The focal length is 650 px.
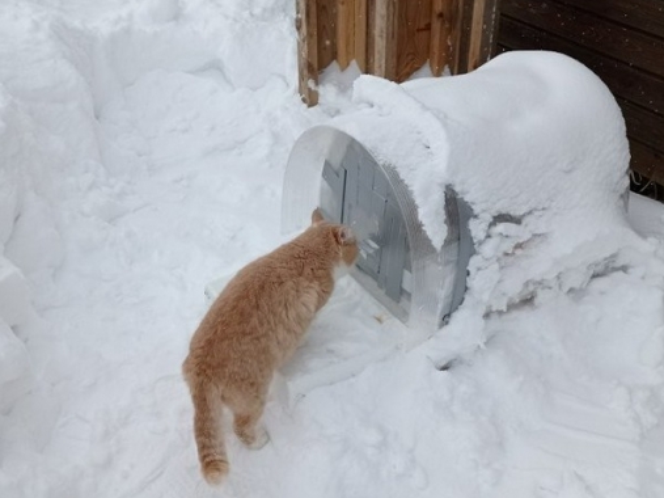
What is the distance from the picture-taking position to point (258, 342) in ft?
8.48

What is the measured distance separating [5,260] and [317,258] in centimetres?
145

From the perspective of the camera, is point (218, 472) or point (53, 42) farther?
point (53, 42)

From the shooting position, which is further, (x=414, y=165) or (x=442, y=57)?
(x=442, y=57)

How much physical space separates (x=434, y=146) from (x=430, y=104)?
0.26 meters

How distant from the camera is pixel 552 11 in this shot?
16.2ft

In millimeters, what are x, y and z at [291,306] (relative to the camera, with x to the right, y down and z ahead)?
(-174, 244, 2764)

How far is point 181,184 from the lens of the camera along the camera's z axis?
4373mm

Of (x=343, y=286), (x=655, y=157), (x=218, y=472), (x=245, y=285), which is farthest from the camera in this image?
(x=655, y=157)

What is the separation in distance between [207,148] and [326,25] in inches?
53.9

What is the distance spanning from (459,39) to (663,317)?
2.62 metres

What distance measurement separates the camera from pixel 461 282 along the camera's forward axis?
2.95 meters

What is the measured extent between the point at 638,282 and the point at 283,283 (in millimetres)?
1799

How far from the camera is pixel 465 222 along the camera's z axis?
9.32 ft

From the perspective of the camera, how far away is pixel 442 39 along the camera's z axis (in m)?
4.91

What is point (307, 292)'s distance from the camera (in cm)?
283

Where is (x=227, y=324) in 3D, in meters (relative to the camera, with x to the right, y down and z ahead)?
(-0.41, 0.30, 2.54)

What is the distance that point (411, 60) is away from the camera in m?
4.94

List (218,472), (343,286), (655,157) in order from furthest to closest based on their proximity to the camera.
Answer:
(655,157) > (343,286) > (218,472)

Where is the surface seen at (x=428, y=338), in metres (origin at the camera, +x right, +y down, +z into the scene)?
(0.44, 0.41, 2.99)

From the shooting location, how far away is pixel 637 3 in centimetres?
427

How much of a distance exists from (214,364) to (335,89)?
325cm

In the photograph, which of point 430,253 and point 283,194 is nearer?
point 430,253
